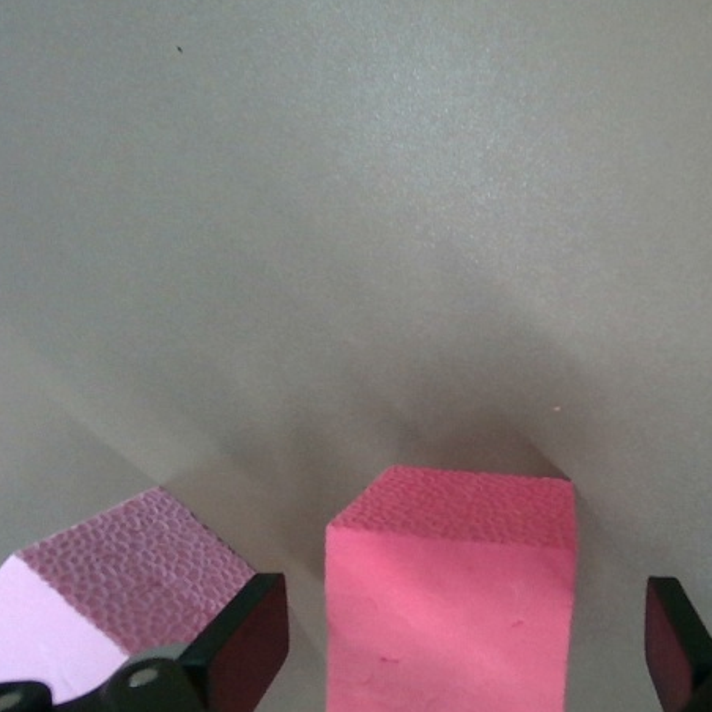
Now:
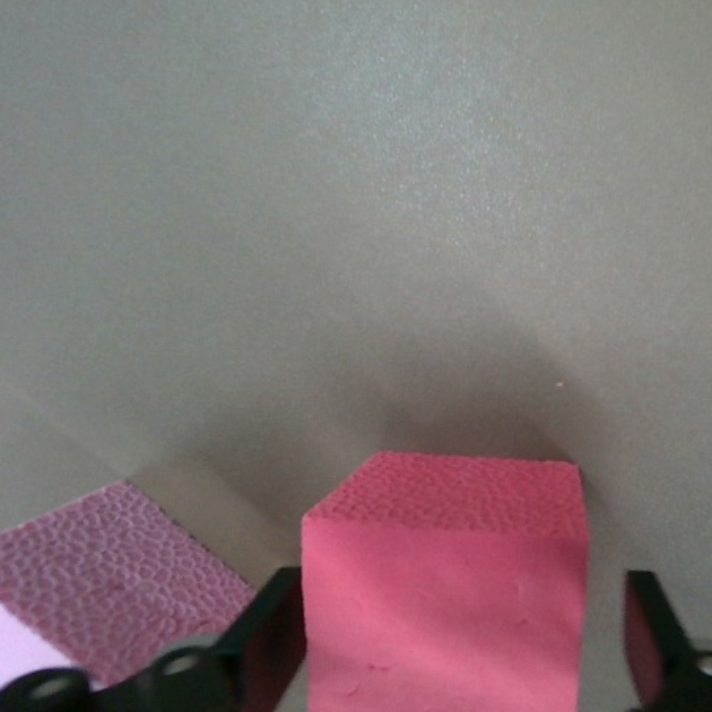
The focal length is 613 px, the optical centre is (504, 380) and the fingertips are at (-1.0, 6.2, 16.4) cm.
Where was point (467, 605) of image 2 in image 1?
[469, 607]
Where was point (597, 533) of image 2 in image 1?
[588, 545]
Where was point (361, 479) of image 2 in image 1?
[376, 492]
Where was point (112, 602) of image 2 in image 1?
[152, 597]
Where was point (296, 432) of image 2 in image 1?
[317, 446]
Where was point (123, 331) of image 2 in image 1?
[160, 350]
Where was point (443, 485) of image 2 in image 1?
[449, 499]
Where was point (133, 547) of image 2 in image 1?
[168, 548]
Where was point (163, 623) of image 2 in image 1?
[196, 617]
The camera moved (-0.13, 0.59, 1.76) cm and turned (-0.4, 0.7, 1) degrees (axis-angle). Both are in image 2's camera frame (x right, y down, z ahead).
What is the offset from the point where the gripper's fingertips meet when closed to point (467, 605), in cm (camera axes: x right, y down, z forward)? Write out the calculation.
Match in image 1: (469, 607)
Lens distortion: small
Corrected for the turn = (469, 607) rotated by (0.4, -0.7, -1) degrees = (466, 603)
Disparity in y = 603 - 605 = -2 px, too small to triangulate
Depth ≈ 12.6 cm
Right of the camera = (x - centre x) * depth / focal length = (467 - 504) * 12.6 / 613 = -0.8 cm
Down from the camera = (y - centre y) * depth / focal length = (605 - 380) * 12.6 / 613 = 4.6 cm
From the fingertips = (right, down, depth) - fingertips = (-0.8, 4.6, 12.6) - (-1.0, 6.2, 16.4) = (0.2, -1.6, -3.8) cm
Between the fingers? no
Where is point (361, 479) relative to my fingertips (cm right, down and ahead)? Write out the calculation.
Match in image 1: (376, 492)
Lens distortion: small
Corrected for the turn = (376, 492) rotated by (0.4, -0.7, -1) degrees = (370, 490)
Disparity in y = 490 - 479 = 11 px
Pixels from centre = 490 - 380 = 110 px
Depth = (focal length * move down - pixels from centre * move ahead) / disparity = (613 * 0.59 - 110 * 1.76) / 11 = (361.67 - 193.6) / 11 = 168.07 / 11 = 15.3 cm
Right of the camera = (x - centre x) * depth / focal length = (361 - 504) * 15.3 / 613 = -3.6 cm
Down from the camera = (y - centre y) * depth / focal length = (479 - 380) * 15.3 / 613 = 2.5 cm
From the fingertips = (right, down, depth) - fingertips = (-3.6, 2.5, 15.3) - (-1.0, 6.2, 16.4) = (-2.6, -3.7, -1.1) cm
Between the fingers? no
